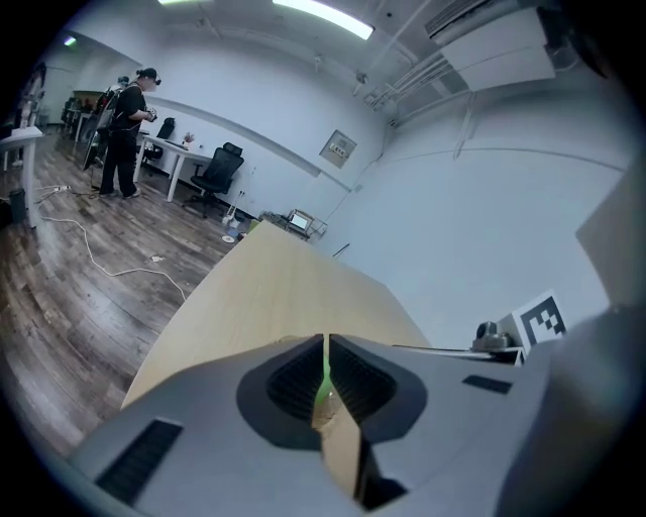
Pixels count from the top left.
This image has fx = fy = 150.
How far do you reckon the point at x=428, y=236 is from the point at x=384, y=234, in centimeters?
about 51.1 cm
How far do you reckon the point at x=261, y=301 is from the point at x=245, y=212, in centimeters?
about 292.9 cm
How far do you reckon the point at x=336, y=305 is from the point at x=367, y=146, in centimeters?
about 302.3 cm
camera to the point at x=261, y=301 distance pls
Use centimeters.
about 33.7 cm
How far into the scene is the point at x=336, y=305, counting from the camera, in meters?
about 0.512 m
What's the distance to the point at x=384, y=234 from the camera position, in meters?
about 1.478 m
